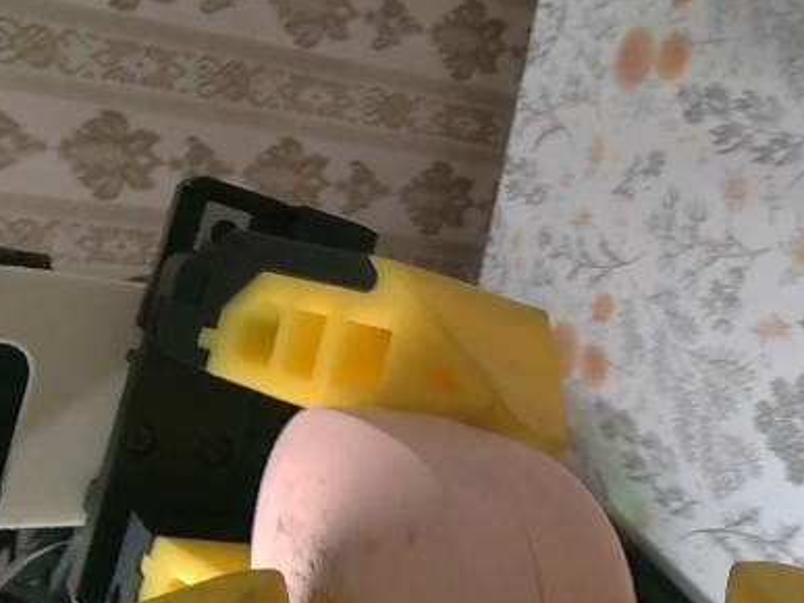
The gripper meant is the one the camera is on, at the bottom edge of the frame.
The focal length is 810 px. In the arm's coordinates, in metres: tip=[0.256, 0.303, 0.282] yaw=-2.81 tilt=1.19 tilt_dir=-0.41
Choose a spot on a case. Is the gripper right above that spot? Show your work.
Case: pixel (451, 585)
Where the gripper would land: (508, 601)
Gap right in the image ≈ 0.012 m, ignoring height (the point only appears left of the landing spot because of the viewpoint)
Gap up in the image ≈ 0.003 m
Image right, in the arm's axes = (cos(yaw), sin(yaw)) = (cos(-2.81), sin(-2.81)) = (-0.946, -0.326)
Image up, in the arm's axes = (-sin(yaw), cos(yaw)) = (0.326, -0.946)
Move = gap right × image right + gap up × image up = 0.012 × (-0.946, -0.326) + 0.003 × (0.326, -0.946) = (-0.010, -0.007) m
Target = tip + move = (0.256, 0.303) + (-0.010, -0.007) = (0.246, 0.296) m
Length of the move = √((-0.010)² + (-0.007)²) = 0.012 m
Lined up (within 0.02 m)? 0.012 < 0.02, so yes
